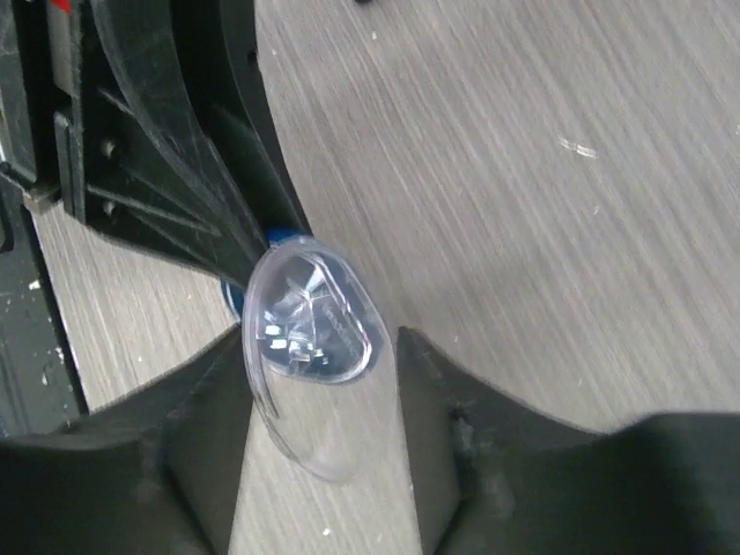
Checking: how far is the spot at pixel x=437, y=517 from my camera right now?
about 8.9 cm
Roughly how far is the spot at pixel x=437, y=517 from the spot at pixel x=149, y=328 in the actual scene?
about 29.9 cm
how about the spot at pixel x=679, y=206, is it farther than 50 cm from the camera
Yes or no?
no
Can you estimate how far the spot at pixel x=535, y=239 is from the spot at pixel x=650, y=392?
about 11.2 cm
